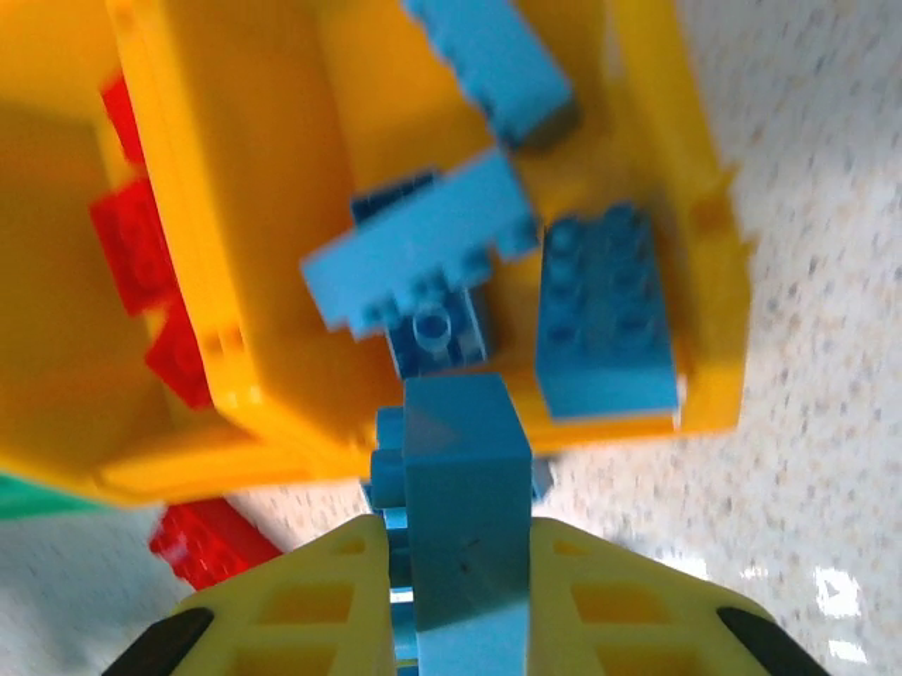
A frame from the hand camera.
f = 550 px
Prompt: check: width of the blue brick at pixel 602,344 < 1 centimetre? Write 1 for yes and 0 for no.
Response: 0

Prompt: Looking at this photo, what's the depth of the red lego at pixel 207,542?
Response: 23.9 centimetres

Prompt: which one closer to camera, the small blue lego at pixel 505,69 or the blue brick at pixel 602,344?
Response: the blue brick

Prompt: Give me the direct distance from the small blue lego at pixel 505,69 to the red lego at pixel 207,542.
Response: 22.1 centimetres

